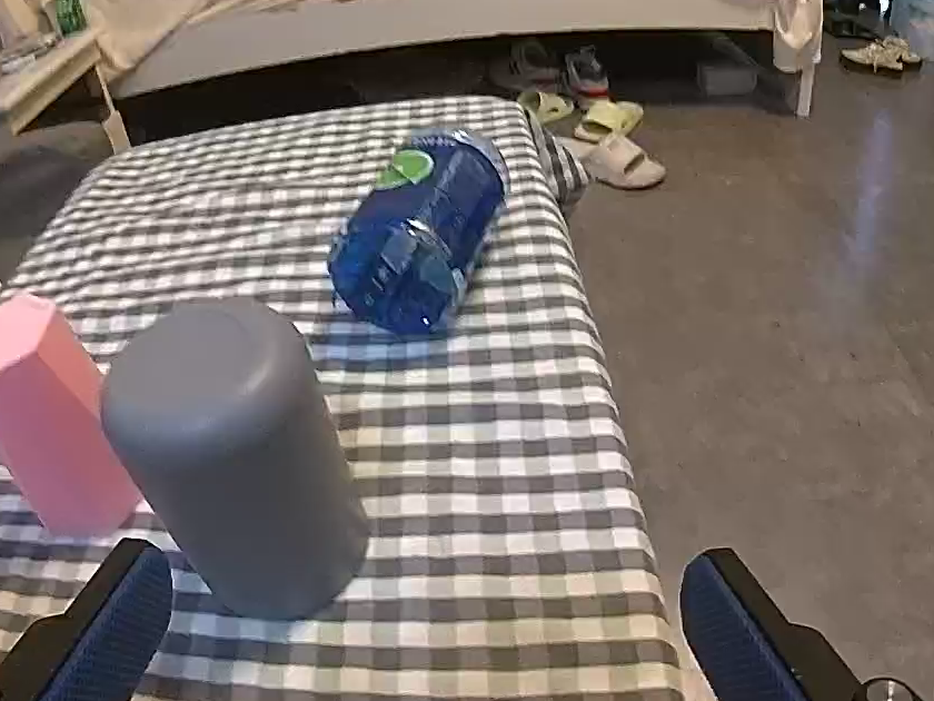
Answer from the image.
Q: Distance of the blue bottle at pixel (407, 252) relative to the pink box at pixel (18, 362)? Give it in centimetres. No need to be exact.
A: About 18 centimetres.
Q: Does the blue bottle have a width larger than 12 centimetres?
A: No.
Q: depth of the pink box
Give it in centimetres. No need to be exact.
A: About 23 centimetres.
